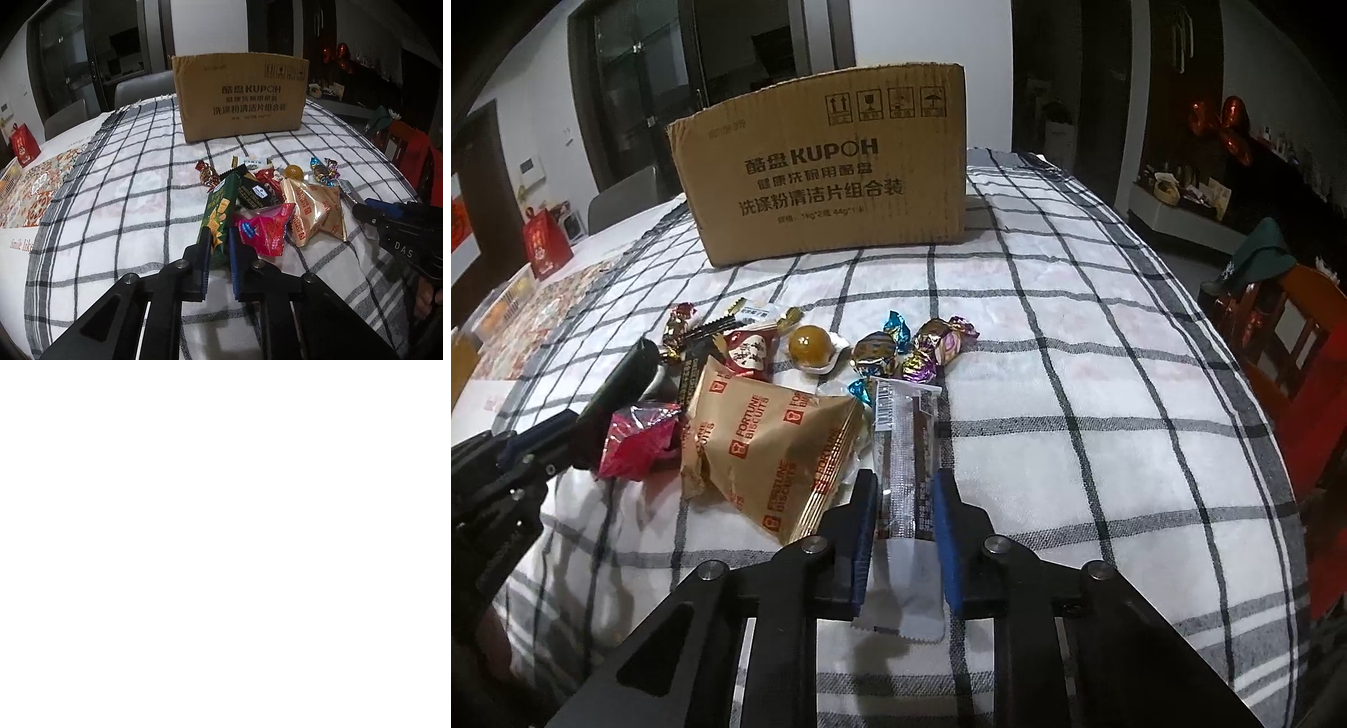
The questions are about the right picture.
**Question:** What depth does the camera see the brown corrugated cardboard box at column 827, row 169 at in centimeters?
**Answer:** approx. 21 centimeters

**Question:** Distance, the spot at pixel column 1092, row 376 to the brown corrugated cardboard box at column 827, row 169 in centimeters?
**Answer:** approx. 23 centimeters

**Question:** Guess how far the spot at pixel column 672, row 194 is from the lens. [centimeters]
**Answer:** approx. 135 centimeters

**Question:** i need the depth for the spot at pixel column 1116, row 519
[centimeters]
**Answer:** approx. 12 centimeters

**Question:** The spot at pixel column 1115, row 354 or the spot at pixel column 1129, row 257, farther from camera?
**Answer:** the spot at pixel column 1129, row 257

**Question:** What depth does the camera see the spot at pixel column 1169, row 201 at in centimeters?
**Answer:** approx. 137 centimeters

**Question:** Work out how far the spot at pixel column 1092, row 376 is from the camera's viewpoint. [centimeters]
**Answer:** approx. 17 centimeters

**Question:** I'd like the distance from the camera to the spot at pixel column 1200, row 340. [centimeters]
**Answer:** approx. 18 centimeters

